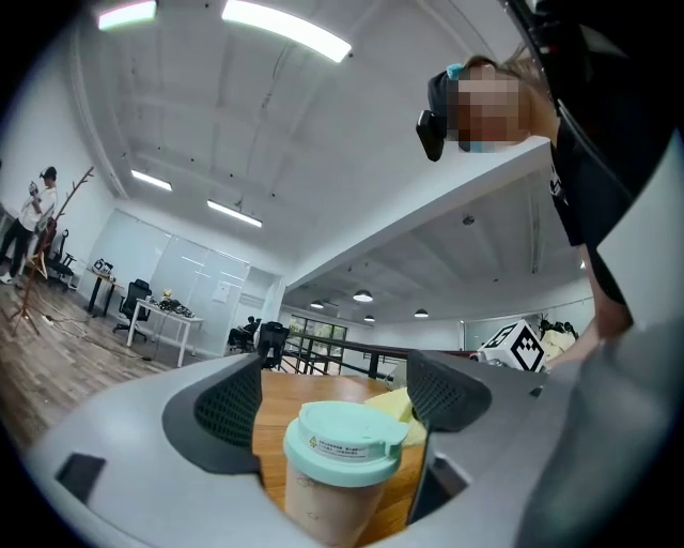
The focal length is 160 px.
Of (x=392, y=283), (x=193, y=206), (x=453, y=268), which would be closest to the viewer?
(x=193, y=206)

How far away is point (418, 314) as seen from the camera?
5.746 m

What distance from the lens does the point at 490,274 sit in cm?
451.5

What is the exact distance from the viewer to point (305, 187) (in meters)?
3.112

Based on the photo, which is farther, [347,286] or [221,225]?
[347,286]

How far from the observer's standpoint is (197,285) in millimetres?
3038

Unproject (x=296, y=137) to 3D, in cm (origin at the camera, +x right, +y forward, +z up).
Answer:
(-70.0, 214.5, 225.7)

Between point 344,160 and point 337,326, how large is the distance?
617.4 centimetres

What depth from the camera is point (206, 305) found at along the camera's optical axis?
10.083 feet

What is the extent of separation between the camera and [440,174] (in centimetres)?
119.7

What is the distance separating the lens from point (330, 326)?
6861mm

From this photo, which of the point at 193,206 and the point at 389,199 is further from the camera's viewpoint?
the point at 193,206

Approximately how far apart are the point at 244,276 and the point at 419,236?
458.3cm

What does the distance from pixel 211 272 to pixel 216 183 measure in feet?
6.783

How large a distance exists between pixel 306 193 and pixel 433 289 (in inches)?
247.52

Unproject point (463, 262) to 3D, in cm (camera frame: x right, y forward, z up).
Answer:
(393.1, 437.8, 37.1)

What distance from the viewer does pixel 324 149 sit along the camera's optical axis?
231.5 cm

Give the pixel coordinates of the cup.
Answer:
[343, 471]
